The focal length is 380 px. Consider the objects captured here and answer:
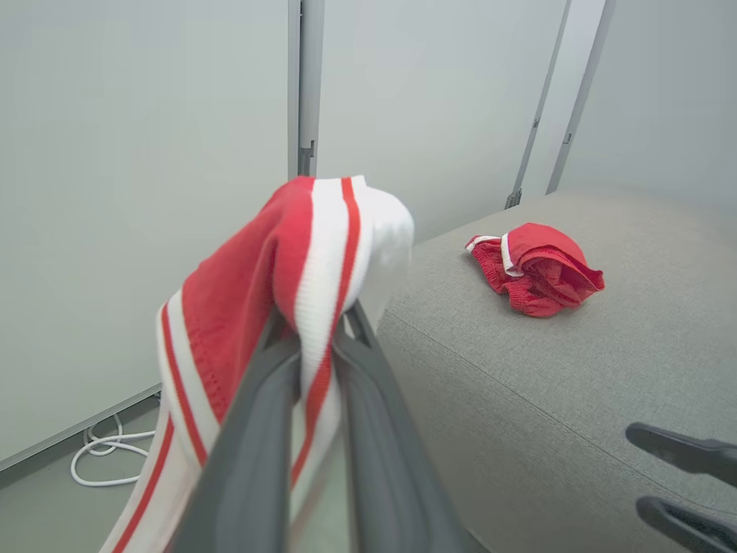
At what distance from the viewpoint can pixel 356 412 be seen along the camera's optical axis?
69mm

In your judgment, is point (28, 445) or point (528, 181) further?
point (528, 181)

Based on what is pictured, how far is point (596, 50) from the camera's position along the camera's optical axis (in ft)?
4.096

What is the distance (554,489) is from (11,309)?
2.313 feet

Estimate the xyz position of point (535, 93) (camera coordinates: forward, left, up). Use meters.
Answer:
(1.356, -0.588, 0.647)

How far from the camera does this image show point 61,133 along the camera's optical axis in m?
0.430

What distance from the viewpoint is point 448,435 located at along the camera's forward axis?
481 millimetres

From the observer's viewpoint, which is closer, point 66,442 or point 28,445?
point 28,445

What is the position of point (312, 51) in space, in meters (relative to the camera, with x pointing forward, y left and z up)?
(0.662, 0.100, 0.411)

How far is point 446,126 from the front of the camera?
1052 millimetres

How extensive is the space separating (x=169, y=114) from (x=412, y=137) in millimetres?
612

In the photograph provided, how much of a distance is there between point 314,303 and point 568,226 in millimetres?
823

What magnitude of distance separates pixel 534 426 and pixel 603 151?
1263 millimetres

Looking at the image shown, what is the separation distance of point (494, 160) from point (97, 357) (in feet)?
4.240

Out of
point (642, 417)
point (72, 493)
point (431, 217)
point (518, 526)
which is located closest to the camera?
point (642, 417)

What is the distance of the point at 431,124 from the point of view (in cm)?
99.7

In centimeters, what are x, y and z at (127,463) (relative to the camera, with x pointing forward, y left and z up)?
(63.5, 43.2, -34.0)

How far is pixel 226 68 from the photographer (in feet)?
1.826

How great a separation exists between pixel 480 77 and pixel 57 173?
104.1 cm

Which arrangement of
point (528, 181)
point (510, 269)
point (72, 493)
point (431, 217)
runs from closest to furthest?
1. point (510, 269)
2. point (72, 493)
3. point (431, 217)
4. point (528, 181)

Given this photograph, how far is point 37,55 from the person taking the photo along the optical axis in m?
0.380

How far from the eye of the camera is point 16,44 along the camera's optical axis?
1.187 ft

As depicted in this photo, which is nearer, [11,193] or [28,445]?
[11,193]
